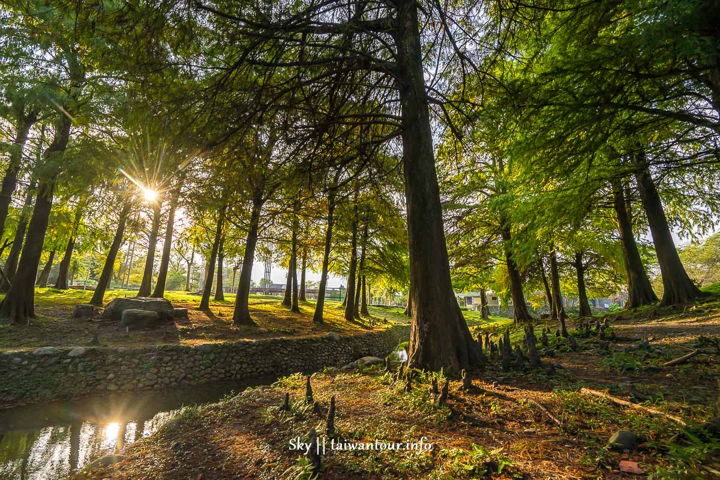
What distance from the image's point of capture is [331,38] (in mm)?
4633

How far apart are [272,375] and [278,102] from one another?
8.28m

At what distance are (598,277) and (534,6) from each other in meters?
17.3

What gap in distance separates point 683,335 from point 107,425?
1093 centimetres

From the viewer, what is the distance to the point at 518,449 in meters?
2.44

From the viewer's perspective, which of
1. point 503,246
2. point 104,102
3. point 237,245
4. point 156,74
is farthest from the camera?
point 237,245

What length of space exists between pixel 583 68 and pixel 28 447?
32.7 feet

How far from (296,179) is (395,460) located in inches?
193

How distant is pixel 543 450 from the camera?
238 cm

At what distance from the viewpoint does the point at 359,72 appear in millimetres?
5816

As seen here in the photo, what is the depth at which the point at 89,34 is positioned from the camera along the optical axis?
10.8ft

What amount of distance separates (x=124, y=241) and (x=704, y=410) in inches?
880

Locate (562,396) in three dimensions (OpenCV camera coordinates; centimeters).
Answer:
(226, 175, 329)

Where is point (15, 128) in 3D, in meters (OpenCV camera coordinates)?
(-14.52, -4.71, 12.40)

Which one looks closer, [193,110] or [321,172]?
[193,110]

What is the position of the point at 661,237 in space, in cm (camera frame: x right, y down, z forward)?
(1011, -7, 988)

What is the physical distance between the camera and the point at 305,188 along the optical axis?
21.6 ft

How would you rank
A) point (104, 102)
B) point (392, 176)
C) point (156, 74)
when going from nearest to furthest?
1. point (156, 74)
2. point (392, 176)
3. point (104, 102)

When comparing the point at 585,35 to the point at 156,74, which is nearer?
the point at 156,74

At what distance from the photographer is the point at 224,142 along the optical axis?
15.1 feet

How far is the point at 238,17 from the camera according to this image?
3.56 m

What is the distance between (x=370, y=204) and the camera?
508 inches

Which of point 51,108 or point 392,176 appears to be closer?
point 392,176
